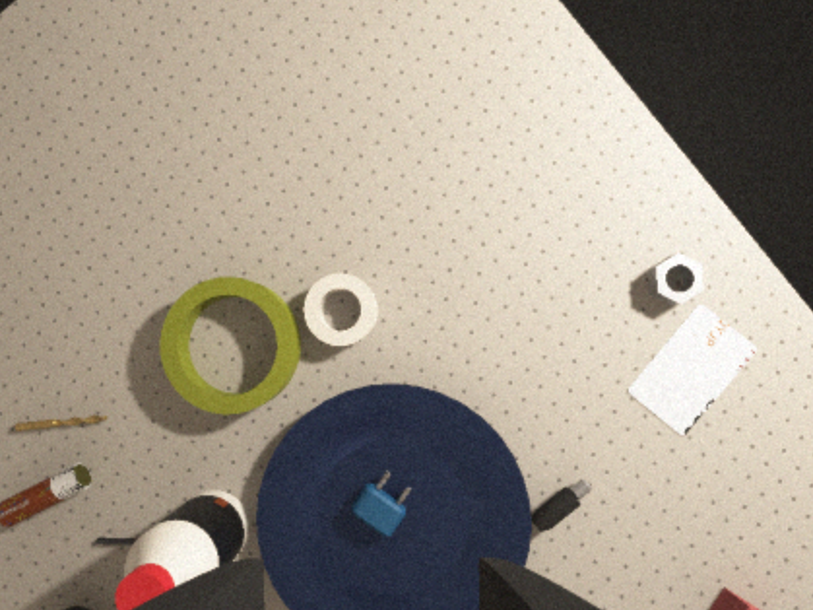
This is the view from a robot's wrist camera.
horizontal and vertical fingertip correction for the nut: right: 229 millimeters, up: 110 millimeters
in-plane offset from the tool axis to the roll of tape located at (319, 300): left: 44 millimeters, up: 90 millimeters
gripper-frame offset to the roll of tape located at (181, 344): left: 150 millimeters, up: 56 millimeters, forward: 291 millimeters
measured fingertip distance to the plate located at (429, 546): 312 millimeters
